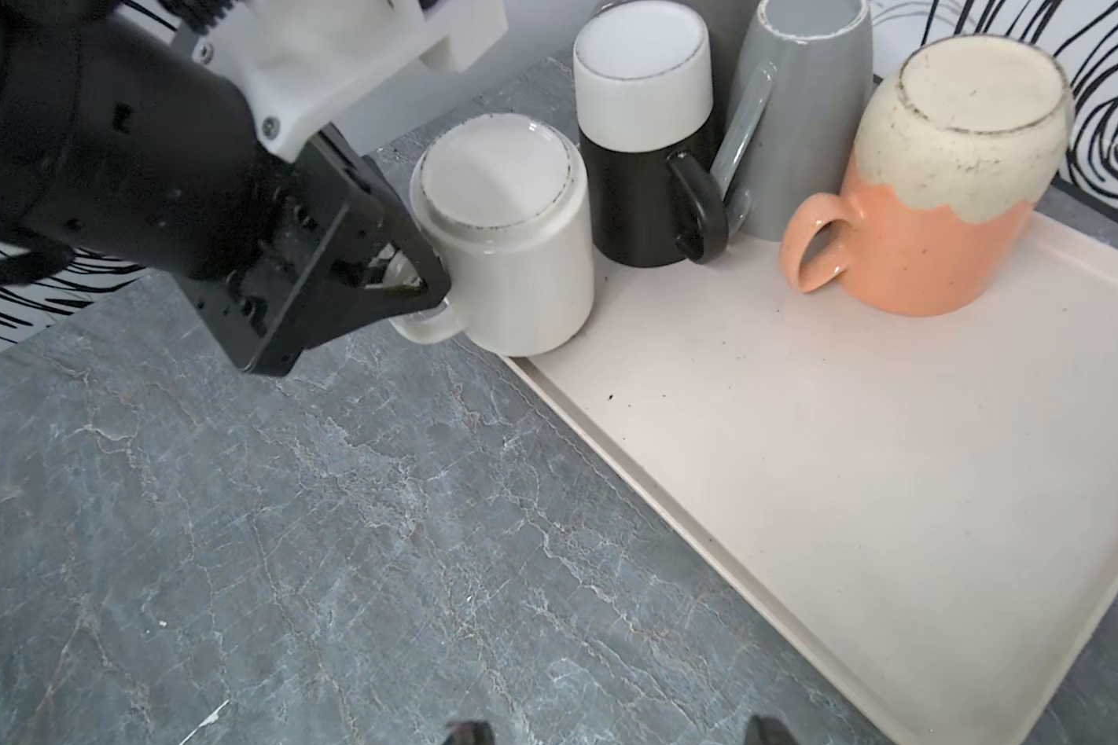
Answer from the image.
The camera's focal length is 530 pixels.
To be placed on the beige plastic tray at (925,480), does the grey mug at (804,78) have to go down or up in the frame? down
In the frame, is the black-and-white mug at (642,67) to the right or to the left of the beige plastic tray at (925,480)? left
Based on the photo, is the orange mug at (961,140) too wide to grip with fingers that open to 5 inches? No
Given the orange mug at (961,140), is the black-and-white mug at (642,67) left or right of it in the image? left
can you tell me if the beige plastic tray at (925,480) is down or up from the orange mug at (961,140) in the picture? down
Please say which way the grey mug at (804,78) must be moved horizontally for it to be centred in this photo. left
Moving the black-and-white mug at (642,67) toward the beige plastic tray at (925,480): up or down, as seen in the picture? down
